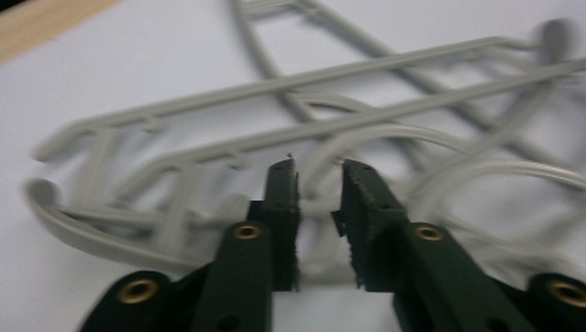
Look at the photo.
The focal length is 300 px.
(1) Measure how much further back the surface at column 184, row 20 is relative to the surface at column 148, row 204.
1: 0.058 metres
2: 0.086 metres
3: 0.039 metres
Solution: 2
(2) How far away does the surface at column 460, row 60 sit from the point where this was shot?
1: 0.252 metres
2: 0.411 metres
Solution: 1
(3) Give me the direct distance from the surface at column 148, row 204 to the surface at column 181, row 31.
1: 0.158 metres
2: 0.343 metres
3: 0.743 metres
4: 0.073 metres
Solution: 1
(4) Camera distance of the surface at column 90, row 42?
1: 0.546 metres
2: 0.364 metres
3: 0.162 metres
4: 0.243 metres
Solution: 4
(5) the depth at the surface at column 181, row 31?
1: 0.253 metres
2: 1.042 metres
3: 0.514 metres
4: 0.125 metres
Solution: 1
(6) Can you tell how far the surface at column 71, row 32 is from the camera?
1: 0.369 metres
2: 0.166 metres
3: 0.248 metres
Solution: 3
